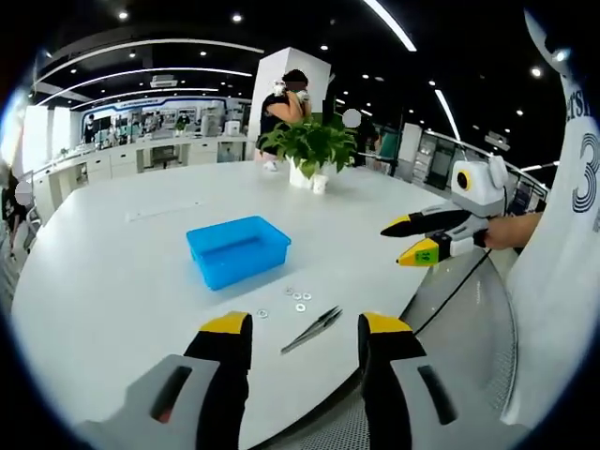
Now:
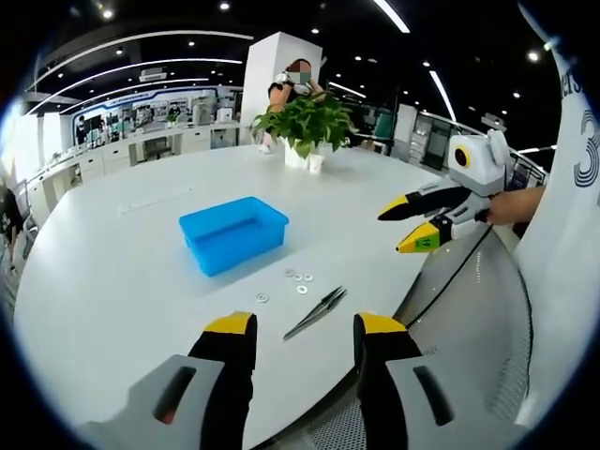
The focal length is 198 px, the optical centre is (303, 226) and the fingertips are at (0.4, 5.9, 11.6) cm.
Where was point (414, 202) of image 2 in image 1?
[416, 222]
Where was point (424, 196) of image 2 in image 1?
[426, 216]
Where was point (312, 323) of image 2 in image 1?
[309, 339]
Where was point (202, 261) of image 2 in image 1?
[208, 275]
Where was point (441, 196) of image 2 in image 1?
[442, 216]
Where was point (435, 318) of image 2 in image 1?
[430, 336]
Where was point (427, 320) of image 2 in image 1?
[423, 338]
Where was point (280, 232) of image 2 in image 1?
[282, 252]
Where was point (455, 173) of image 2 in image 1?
[456, 196]
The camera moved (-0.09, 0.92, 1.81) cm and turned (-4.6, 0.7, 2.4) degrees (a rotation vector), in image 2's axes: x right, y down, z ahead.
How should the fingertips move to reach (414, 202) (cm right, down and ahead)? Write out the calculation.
Match in image 1: (416, 222)
Lens distortion: too large to triangulate
Depth ≈ 22.7 cm
Right of the camera ≈ 14.4 cm
Down from the camera ≈ -3.0 cm
Offset = (right, down, depth) - fingertips = (14.4, -3.0, 22.7) - (0.4, 5.9, 11.6) = (14.0, -8.9, 11.1) cm
Would the fingertips close on that exact spot? no
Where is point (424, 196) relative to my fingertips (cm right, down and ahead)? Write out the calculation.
Match in image 1: (426, 216)
Lens distortion: too large to triangulate
Depth ≈ 22.2 cm
Right of the camera ≈ 15.7 cm
Down from the camera ≈ -3.9 cm
Offset = (right, down, depth) - fingertips = (15.7, -3.9, 22.2) - (0.4, 5.9, 11.6) = (15.3, -9.8, 10.6) cm
Would the fingertips close on that exact spot? no
